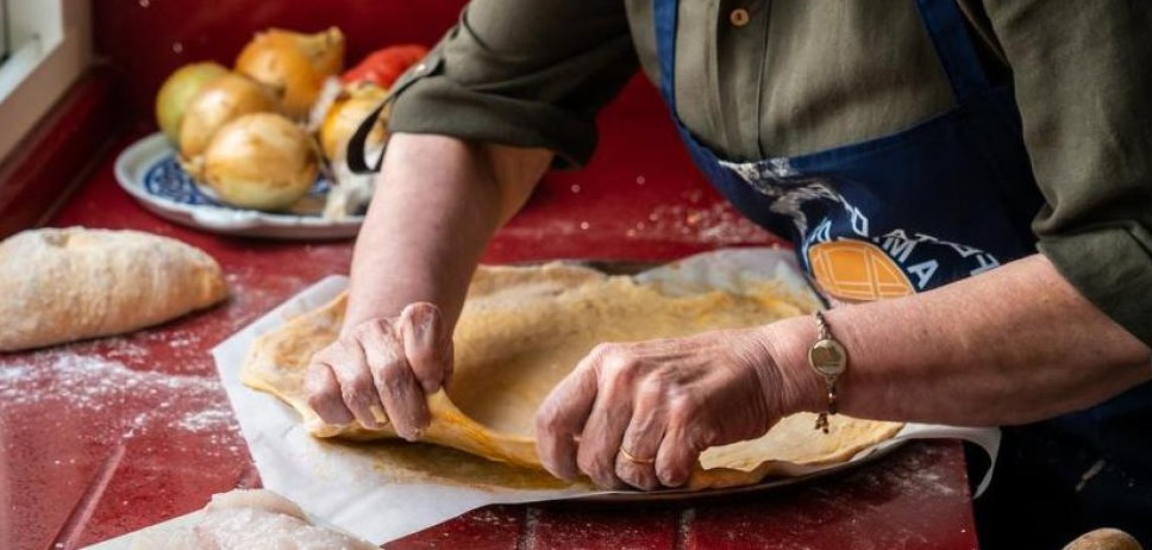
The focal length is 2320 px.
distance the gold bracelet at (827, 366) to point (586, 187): 0.6 m.
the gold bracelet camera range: 1.4 m.
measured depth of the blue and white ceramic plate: 1.8 m.
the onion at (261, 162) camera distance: 1.8 m.
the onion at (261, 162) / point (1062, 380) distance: 0.7 m.
